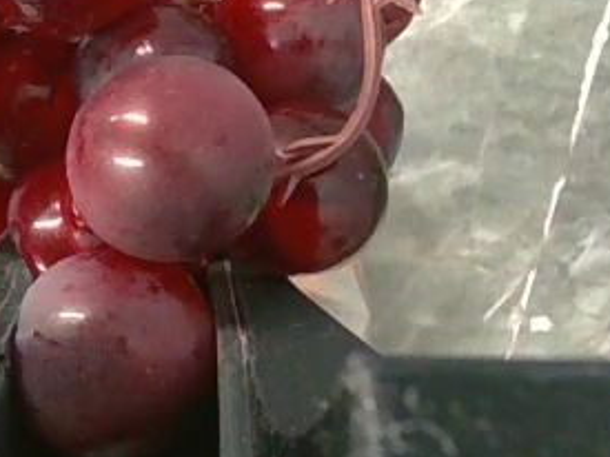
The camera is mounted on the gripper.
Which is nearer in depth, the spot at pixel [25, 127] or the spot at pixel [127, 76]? The spot at pixel [127, 76]
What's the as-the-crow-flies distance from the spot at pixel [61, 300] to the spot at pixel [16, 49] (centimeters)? Approximately 3.8 cm
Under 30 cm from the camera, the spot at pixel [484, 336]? No
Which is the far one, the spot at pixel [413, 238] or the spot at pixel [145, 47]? The spot at pixel [413, 238]
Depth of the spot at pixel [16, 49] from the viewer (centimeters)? Approximately 11.6 cm
